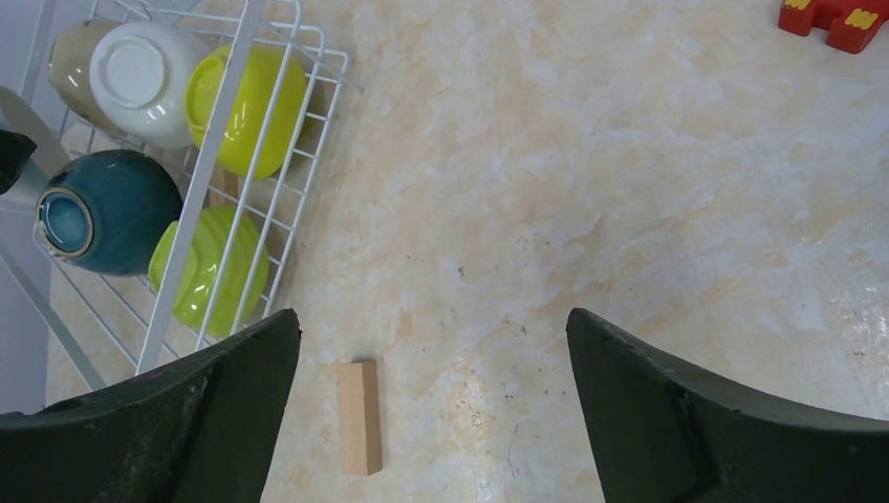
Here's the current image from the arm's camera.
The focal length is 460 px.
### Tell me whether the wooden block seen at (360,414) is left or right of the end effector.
left

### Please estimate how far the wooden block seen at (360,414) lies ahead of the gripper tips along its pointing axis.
~36 mm

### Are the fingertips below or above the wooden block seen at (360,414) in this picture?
above

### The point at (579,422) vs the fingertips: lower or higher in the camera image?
lower

